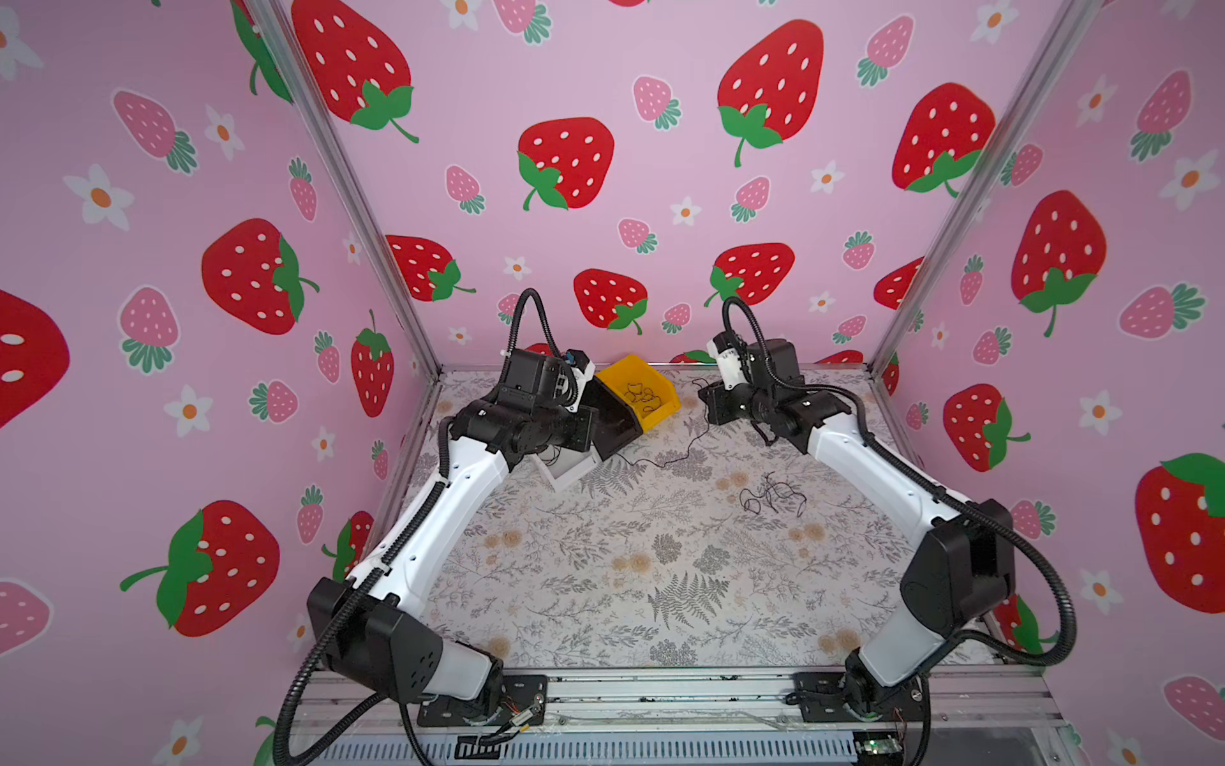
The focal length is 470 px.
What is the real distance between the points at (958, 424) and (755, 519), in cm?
47.3
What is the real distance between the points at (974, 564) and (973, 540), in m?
0.025
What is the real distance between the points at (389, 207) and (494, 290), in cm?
26.1
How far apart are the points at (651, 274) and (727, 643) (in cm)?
77.1
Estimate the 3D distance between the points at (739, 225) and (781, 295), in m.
0.216
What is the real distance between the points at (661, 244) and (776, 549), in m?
0.675
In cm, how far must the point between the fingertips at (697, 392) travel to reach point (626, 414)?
23.6
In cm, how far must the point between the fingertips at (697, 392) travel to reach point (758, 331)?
24.1
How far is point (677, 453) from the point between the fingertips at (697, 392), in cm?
24.8
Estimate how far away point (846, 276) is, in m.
1.069
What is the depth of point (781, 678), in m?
0.786
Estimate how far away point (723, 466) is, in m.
1.047
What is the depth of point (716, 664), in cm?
79.0
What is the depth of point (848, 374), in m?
1.233
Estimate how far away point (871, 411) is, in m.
1.158
